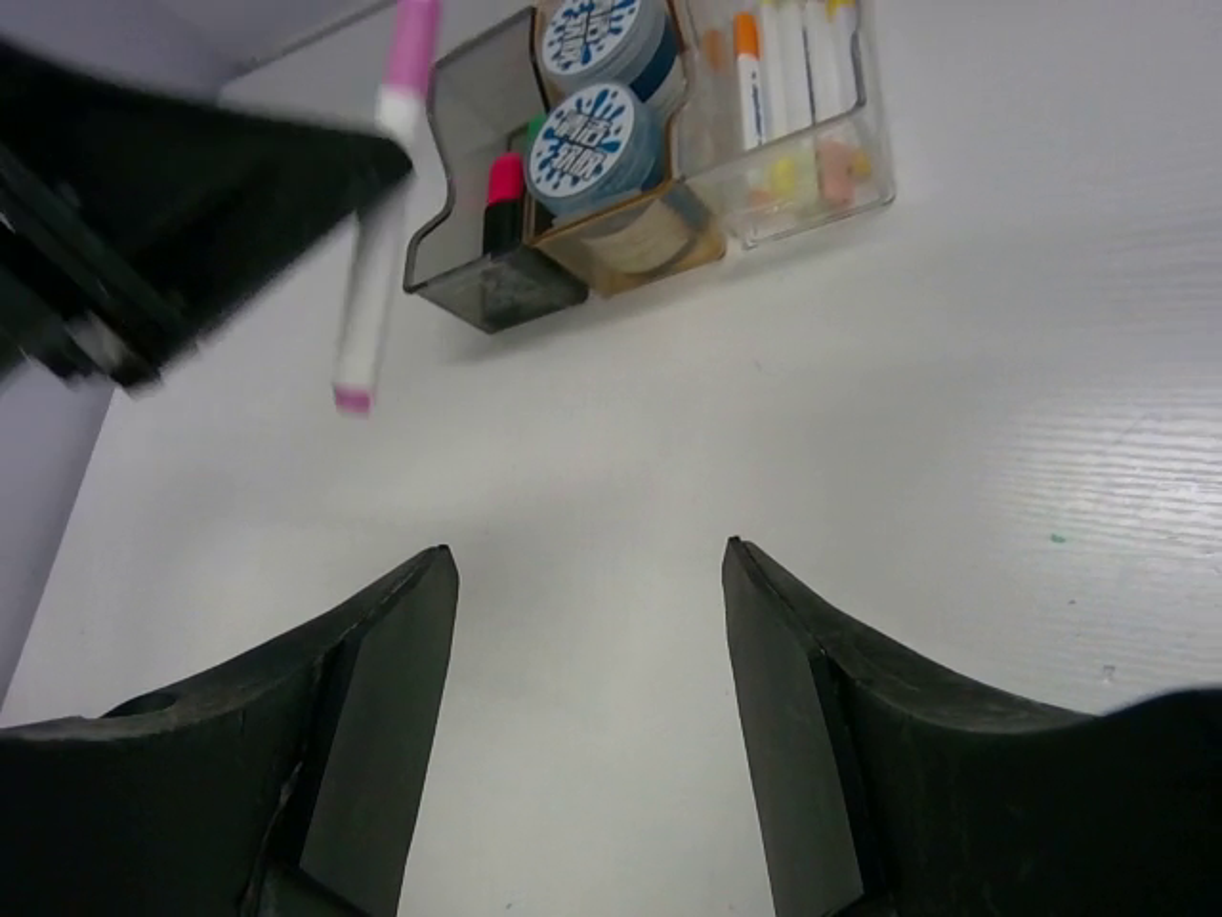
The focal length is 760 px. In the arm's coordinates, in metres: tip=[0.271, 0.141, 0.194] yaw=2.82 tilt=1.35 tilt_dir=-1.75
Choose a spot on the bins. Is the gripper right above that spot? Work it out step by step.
Bins: at (468, 287)
Going straight down, the gripper lands at: (857, 673)
Offset right in the picture ≈ -0.155 m
Offset up in the picture ≈ 0.205 m
Picture right, in the arm's axes = (cos(yaw), sin(yaw)) = (cos(2.82), sin(2.82)) = (-0.949, 0.316)
Picture up, in the arm's axes = (-sin(yaw), cos(yaw)) = (-0.316, -0.949)
Move = offset right * picture right + offset up * picture up = -0.155 * (-0.949, 0.316) + 0.205 * (-0.316, -0.949) = (0.082, -0.244) m
Goal = tip + move = (0.271, 0.141) + (0.082, -0.244) = (0.353, -0.103) m
Distance to move = sqrt(0.082^2 + (-0.244)^2) = 0.257 m
Lined up (within 0.02 m)? 0.257 >= 0.02, so no
